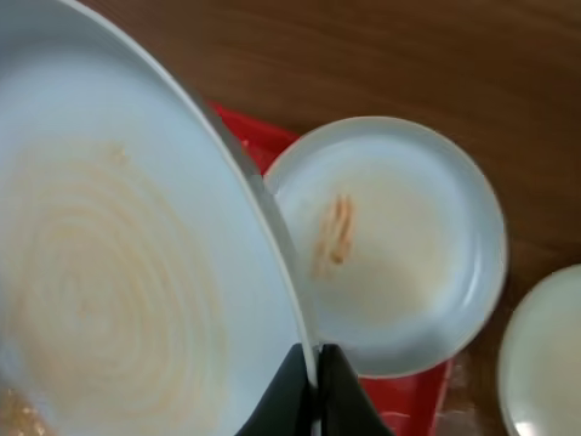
Prompt: Compute the displacement from the fingertips to the smeared plate at pixel <90, 267> in the end-effector frame.
(a) left 7 cm, then up 0 cm, then forward 4 cm
(b) right 7 cm, then up 0 cm, then forward 4 cm
Response: a

